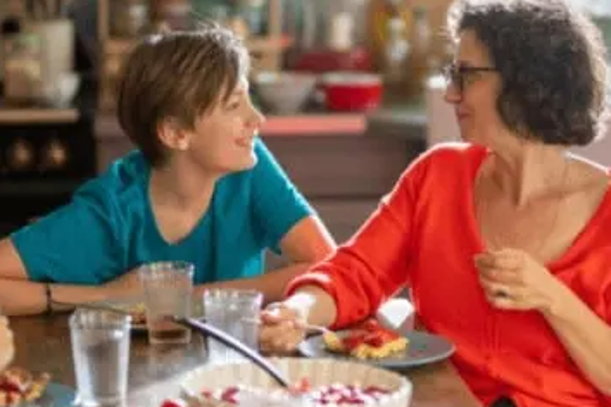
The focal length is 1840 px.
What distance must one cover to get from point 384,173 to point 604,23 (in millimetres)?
738

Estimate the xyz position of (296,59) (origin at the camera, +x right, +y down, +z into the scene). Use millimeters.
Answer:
(-24, -365, 4654)

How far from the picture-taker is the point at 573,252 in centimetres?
253

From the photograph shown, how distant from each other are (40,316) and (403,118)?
160 centimetres

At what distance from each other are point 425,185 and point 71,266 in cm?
57

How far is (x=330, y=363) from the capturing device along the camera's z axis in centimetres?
229

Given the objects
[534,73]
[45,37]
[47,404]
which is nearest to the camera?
[47,404]

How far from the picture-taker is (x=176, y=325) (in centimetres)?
252

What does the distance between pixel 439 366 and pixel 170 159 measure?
0.69 metres

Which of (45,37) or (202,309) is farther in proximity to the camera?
(45,37)

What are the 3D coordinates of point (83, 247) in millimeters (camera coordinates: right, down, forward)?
(-344, 68, 2866)

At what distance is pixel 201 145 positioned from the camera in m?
2.84

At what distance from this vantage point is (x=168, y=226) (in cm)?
291

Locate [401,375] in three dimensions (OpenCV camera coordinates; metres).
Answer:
(0.12, 0.22, 2.32)

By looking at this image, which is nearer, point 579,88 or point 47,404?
point 47,404

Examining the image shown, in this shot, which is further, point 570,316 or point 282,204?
point 282,204

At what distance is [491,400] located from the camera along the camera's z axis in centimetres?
254

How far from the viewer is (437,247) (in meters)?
2.67

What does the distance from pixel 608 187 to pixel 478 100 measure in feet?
0.72

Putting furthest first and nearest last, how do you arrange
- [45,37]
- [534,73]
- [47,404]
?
[45,37] > [534,73] > [47,404]

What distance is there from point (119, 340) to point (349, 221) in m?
2.04

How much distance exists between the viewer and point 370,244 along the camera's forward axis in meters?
2.72

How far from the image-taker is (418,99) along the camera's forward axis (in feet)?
14.8
